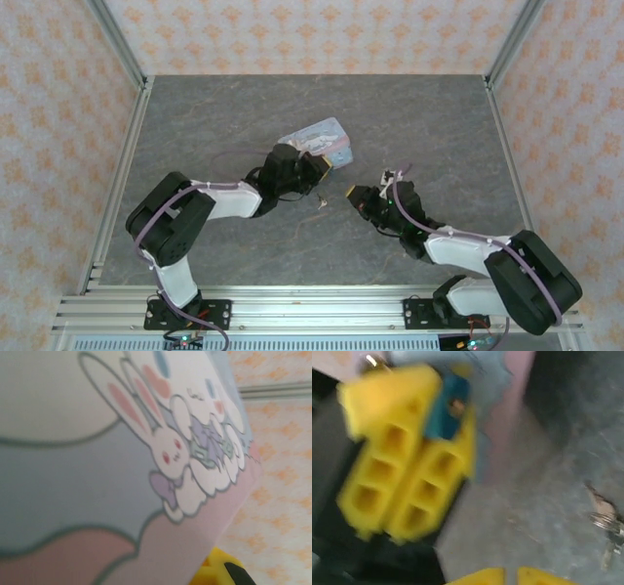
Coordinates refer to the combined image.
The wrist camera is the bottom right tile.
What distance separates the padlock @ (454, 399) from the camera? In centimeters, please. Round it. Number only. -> 15
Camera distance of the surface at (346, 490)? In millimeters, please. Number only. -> 137
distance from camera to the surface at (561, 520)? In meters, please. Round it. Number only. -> 0.23
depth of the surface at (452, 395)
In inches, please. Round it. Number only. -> 6
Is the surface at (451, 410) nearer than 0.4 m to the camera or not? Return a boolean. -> True
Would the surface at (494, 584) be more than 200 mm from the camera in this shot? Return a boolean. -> False
